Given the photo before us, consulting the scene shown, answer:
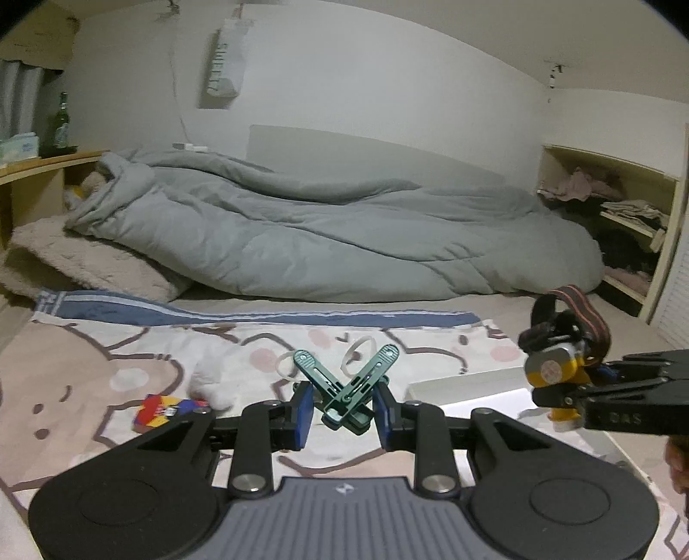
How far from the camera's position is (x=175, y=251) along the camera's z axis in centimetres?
58.5

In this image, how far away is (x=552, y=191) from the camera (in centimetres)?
128.9

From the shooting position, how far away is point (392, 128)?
3.698 feet

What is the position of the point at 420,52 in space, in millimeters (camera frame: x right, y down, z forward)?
(314, -1087, 975)

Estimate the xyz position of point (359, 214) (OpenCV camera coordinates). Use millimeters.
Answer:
(42, -279, 867)

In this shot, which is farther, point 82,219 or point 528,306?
point 528,306

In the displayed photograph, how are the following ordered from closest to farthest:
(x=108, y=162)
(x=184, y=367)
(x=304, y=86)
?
(x=184, y=367) → (x=108, y=162) → (x=304, y=86)

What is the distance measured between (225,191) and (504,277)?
838mm

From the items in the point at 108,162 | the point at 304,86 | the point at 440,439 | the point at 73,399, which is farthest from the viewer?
the point at 304,86

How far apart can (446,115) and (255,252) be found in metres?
1.060

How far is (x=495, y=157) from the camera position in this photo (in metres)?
1.278

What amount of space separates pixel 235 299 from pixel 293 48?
97.6cm

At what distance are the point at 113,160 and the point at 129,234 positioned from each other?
0.693ft

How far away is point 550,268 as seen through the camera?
957 millimetres

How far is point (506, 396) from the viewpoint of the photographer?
1.600 ft

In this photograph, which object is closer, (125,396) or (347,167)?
(125,396)

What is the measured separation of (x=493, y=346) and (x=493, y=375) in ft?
0.536

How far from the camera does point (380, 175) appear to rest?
3.874 ft

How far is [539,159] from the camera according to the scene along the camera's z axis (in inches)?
52.23

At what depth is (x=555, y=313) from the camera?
0.203 metres

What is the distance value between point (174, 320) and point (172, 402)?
212mm

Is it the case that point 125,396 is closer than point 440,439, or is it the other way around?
point 440,439

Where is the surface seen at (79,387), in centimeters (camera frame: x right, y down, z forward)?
(-38.4, 10.6, 33.9)
